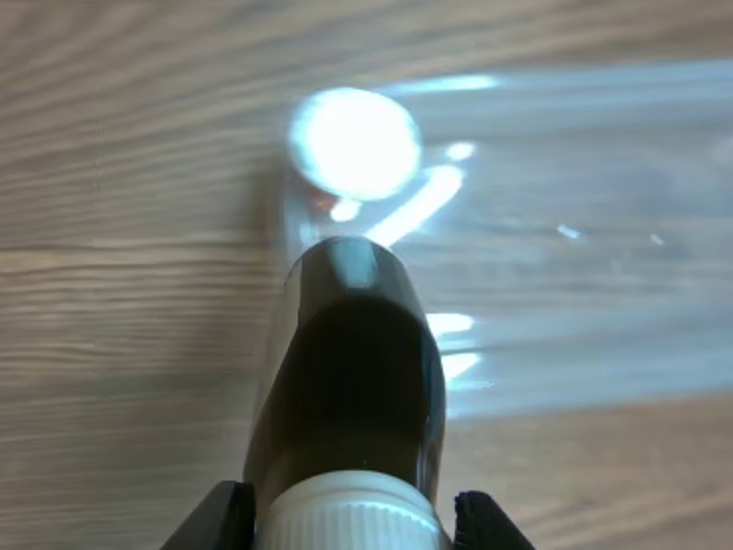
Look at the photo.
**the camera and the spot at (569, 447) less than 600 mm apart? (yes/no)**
Yes

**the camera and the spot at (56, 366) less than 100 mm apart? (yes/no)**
No

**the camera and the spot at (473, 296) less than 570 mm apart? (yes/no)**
Yes

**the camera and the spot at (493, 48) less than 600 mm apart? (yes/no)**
Yes

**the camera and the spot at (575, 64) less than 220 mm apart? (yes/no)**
No

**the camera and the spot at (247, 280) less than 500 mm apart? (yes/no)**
Yes

